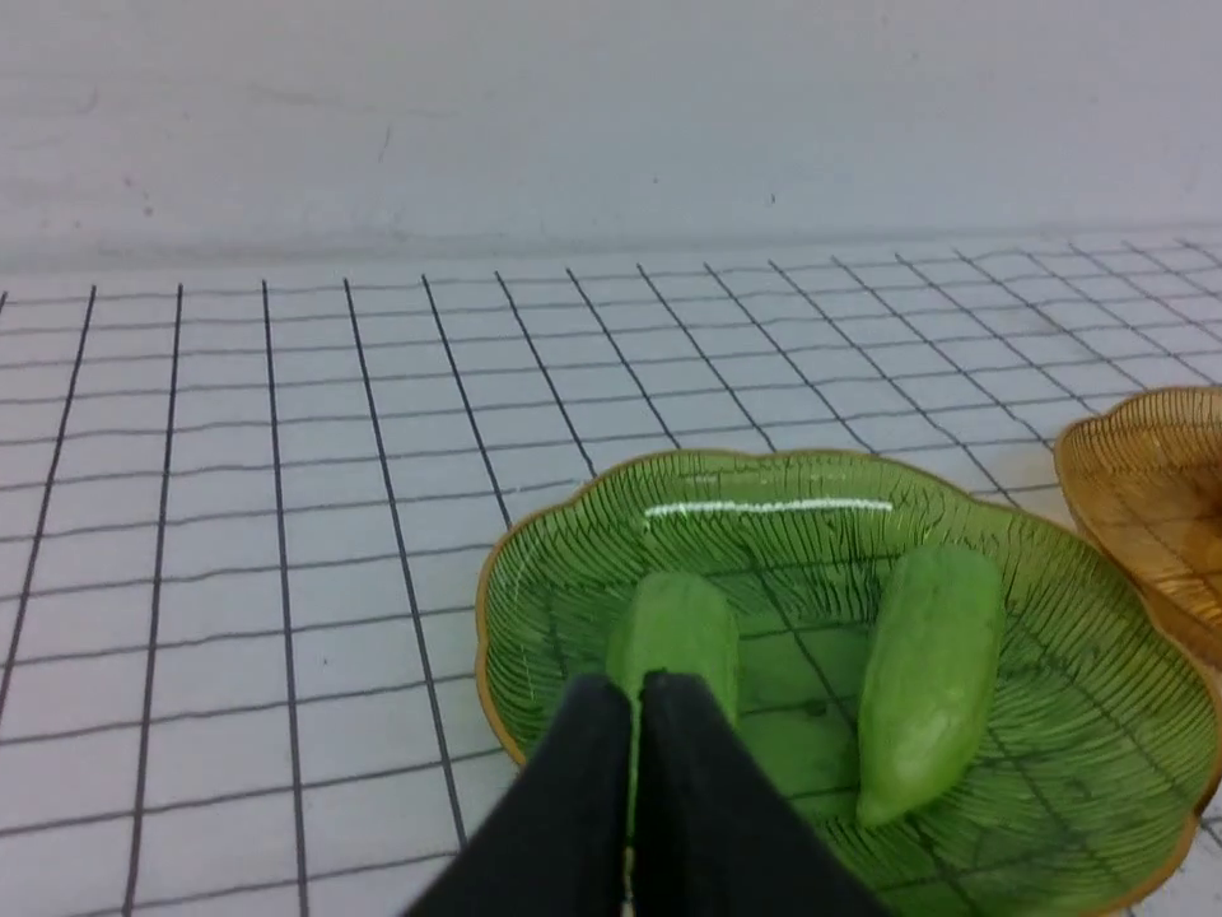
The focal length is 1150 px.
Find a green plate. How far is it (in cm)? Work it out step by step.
Position in the image: (1059, 832)
Edge pixels: (509, 532), (1202, 808)
Span in pixels = sqrt((1202 - 509)**2 + (808 - 532)**2) = 746 px
True span ~ 24.8 cm
Distance = focal length * true span / span in pixels = 1150 * 24.8 / 746 = 38.2 cm
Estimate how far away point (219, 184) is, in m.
0.705
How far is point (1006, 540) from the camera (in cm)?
46.3
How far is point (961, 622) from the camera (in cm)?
39.5
